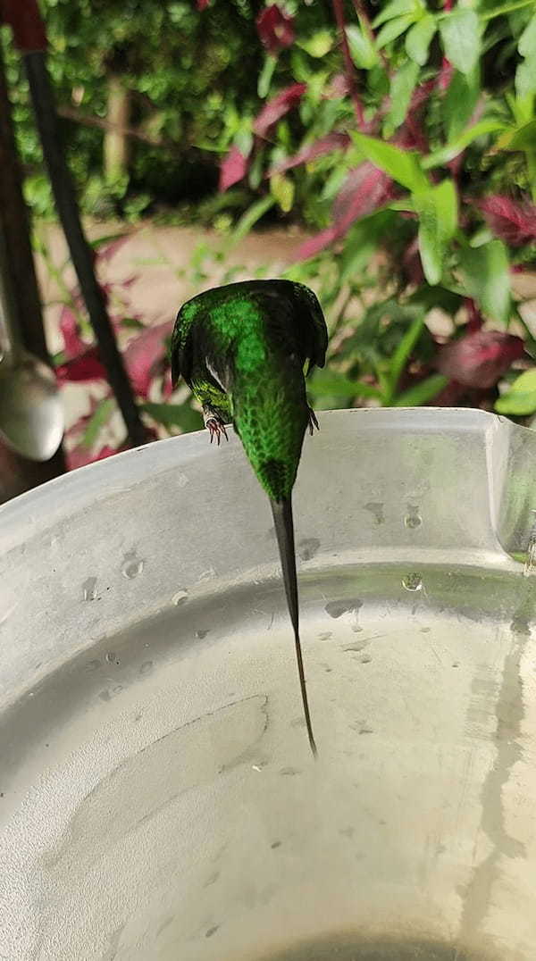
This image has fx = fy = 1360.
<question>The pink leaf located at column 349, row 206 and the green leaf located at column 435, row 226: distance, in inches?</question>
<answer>4.8 in.</answer>
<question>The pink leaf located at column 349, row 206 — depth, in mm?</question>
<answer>817 mm.</answer>
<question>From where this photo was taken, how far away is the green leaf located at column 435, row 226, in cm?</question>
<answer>70.5 cm.</answer>
